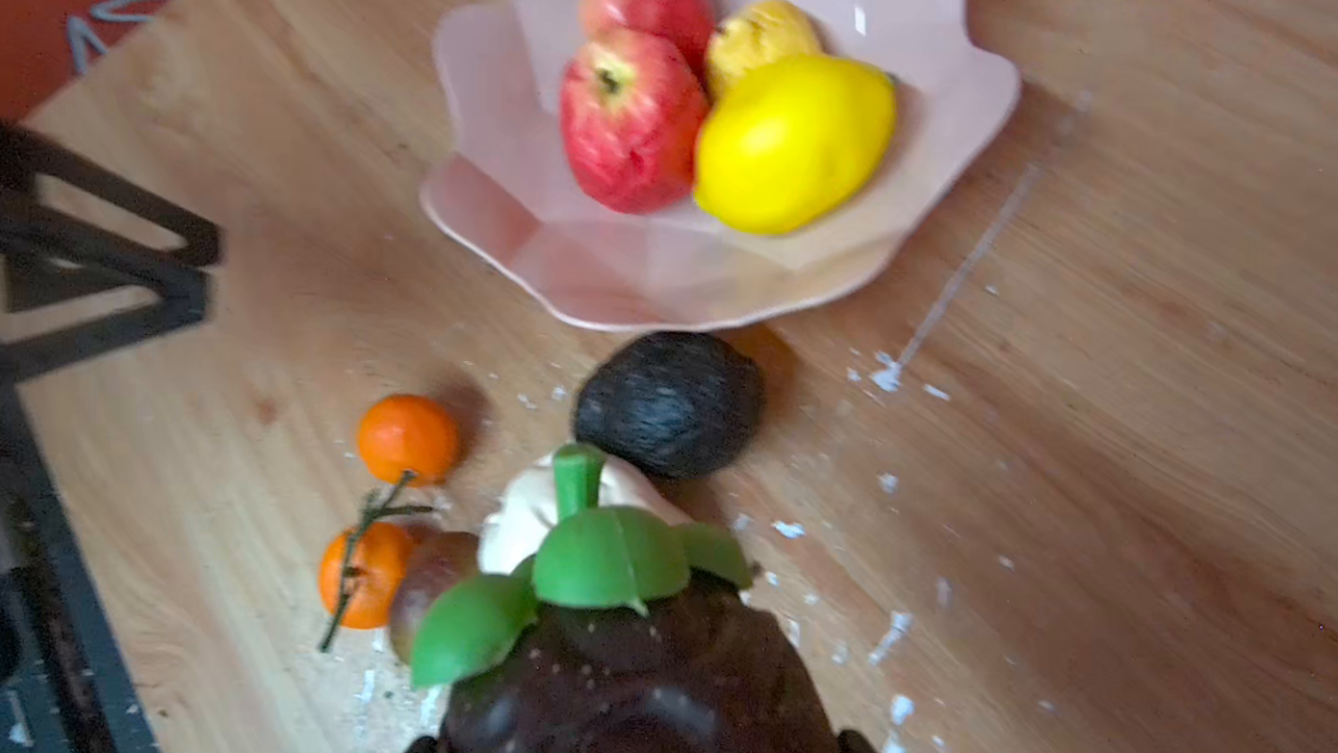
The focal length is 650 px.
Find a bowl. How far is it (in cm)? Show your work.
Position in the image: (617, 276)
Edge pixels: (439, 163), (966, 23)
Apparent size = √((966 − 439)² + (163 − 23)²) = 545 px
Physical size ≈ 24.4 cm
Distance from the camera = focal length × physical size / apparent size = 650 × 24.4 / 545 = 29.1 cm
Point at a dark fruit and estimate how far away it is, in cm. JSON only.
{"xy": [617, 718], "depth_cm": 6.9}
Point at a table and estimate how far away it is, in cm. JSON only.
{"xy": [1236, 439], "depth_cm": 25.0}
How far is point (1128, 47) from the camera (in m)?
0.317
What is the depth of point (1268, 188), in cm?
28.0
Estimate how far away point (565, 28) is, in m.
0.341
